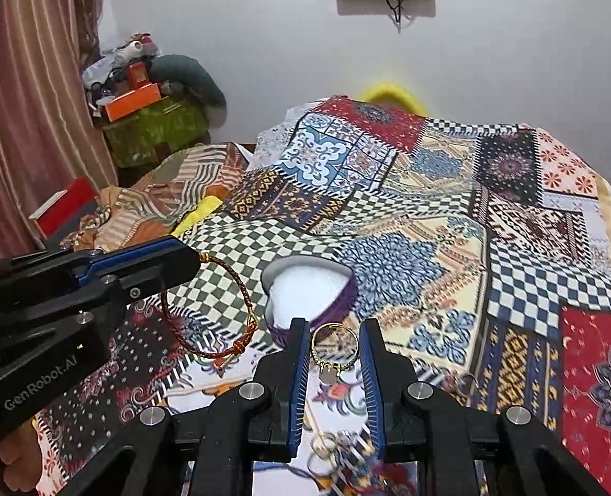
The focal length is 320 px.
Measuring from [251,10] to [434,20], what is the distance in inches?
33.21

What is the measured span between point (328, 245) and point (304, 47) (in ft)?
4.186

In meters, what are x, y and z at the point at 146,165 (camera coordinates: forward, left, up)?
(1.529, 0.849, 0.434)

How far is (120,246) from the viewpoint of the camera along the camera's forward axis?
77.4 cm

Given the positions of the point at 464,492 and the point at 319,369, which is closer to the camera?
the point at 464,492

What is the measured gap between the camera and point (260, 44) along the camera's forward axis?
134.7cm

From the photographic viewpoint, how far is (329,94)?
1406mm

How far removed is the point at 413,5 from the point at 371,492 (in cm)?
145.8

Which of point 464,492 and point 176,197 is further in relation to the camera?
point 176,197

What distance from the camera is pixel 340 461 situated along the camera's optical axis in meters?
0.181

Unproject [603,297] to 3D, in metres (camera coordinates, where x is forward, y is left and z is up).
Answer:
(0.243, -0.331, -0.055)

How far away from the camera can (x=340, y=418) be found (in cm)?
20.8

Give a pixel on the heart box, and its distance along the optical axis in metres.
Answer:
[308,296], 0.324 metres

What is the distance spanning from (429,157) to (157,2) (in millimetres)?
1807

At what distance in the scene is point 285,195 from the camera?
1.837ft

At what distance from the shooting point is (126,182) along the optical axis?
5.556 feet

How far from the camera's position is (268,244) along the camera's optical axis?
0.438m

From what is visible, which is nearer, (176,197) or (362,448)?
(362,448)

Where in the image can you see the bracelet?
[214, 307]

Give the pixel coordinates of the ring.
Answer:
[334,346]
